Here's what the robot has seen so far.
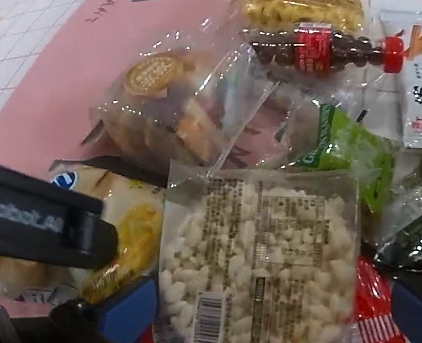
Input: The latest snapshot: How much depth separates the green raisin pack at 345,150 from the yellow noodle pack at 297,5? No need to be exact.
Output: roughly 7 cm
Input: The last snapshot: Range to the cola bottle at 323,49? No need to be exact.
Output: roughly 21 cm
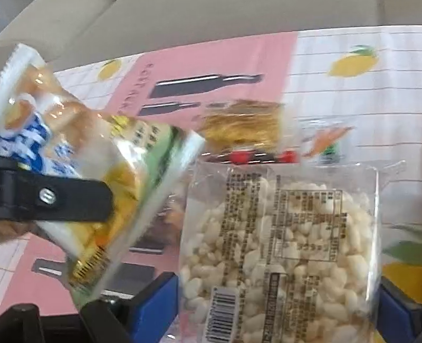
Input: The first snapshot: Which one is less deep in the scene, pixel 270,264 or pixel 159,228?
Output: pixel 270,264
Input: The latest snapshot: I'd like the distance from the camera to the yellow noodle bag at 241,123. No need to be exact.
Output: roughly 41 cm
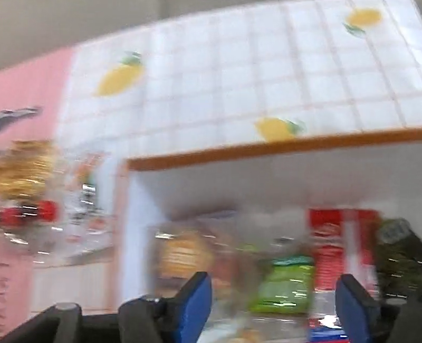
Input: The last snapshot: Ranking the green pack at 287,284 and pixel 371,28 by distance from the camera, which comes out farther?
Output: pixel 371,28
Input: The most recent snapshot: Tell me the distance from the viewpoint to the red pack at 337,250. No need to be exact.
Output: roughly 32 cm
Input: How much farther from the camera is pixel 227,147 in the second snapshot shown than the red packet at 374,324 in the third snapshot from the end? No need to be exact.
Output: 25 cm
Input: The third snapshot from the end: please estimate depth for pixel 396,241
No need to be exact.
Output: roughly 17 cm
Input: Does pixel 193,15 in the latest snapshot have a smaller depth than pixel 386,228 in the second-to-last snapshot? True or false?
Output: false
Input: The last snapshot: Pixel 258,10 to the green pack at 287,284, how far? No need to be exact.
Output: roughly 39 cm
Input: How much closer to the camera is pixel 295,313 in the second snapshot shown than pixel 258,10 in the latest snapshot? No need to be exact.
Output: 41 cm
